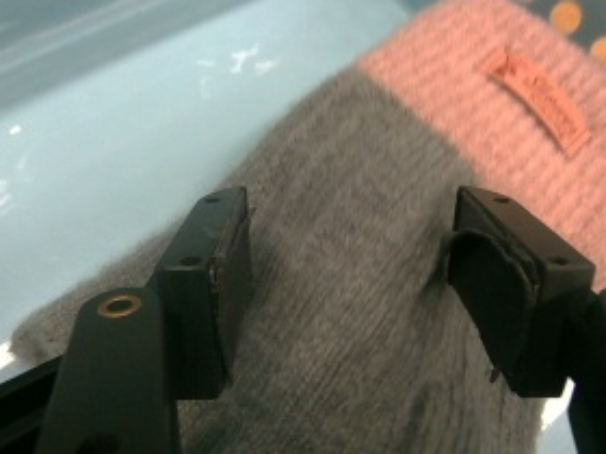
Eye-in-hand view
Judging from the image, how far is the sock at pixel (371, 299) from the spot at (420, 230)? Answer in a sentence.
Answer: It's about 0.020 m.
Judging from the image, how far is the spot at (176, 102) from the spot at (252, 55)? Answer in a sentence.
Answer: It's about 0.031 m.
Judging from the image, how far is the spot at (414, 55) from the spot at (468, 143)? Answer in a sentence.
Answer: It's about 0.032 m.
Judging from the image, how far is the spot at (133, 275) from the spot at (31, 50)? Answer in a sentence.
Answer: It's about 0.086 m.
